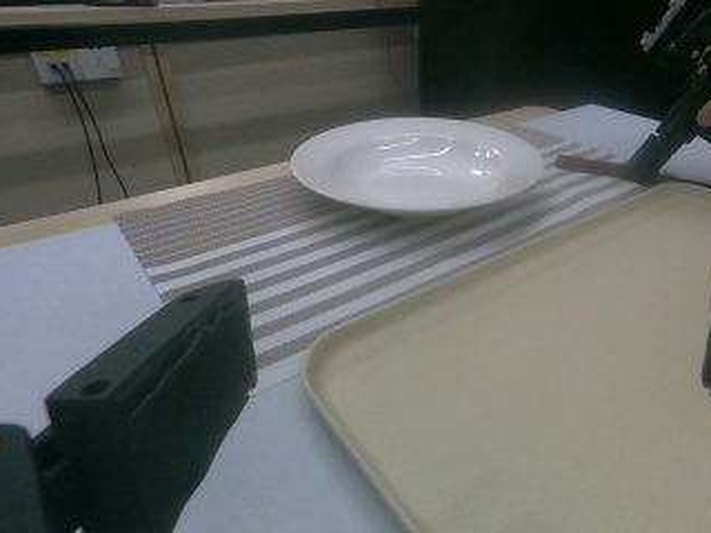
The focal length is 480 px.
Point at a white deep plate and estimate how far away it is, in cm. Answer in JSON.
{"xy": [416, 165], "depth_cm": 46.7}
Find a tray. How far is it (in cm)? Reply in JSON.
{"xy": [581, 334], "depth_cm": 27.0}
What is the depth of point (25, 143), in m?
1.14
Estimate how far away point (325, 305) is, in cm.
29.4
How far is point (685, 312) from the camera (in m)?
0.29
